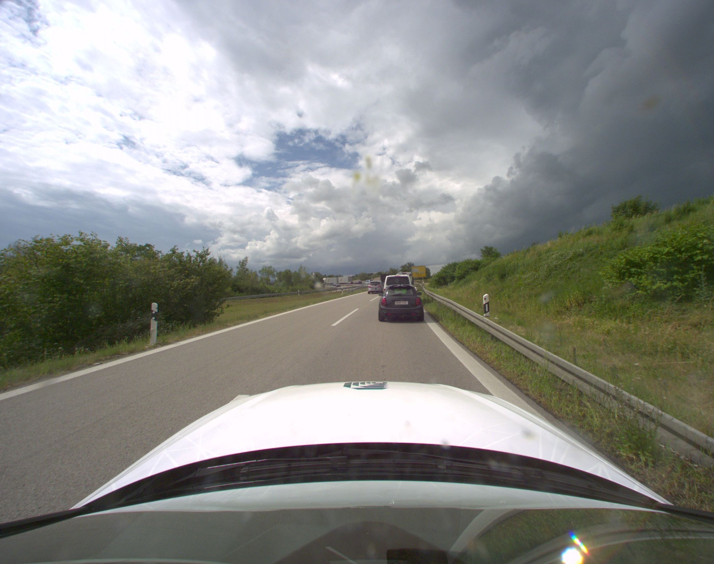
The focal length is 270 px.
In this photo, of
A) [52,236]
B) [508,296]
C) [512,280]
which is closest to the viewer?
[52,236]

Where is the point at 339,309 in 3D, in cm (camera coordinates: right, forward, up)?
(-132, 1555, -165)

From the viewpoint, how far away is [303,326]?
958 cm

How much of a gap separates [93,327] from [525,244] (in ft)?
138

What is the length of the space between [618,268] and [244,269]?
68293mm

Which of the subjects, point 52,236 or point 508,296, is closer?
point 52,236

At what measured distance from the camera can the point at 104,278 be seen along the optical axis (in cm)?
1094

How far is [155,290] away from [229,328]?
18.8ft

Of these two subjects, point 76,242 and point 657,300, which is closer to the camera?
point 657,300

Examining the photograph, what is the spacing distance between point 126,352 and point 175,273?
29.7 feet

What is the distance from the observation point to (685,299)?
808cm

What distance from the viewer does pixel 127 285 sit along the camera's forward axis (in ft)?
37.9

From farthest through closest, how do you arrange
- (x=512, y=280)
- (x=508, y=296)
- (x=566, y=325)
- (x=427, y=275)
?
(x=427, y=275)
(x=512, y=280)
(x=508, y=296)
(x=566, y=325)

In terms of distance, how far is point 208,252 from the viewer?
16.6m

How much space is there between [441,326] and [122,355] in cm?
845

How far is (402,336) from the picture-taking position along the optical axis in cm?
743

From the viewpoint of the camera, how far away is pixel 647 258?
29.7 feet

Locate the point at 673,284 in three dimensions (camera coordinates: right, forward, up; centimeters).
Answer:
(949, 814, -12)

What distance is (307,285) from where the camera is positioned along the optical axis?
74.0 metres

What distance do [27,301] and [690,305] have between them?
73.1 feet

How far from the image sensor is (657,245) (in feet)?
29.3

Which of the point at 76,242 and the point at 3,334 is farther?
the point at 76,242

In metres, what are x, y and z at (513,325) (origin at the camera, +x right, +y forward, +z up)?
(4.83, 8.51, -1.43)
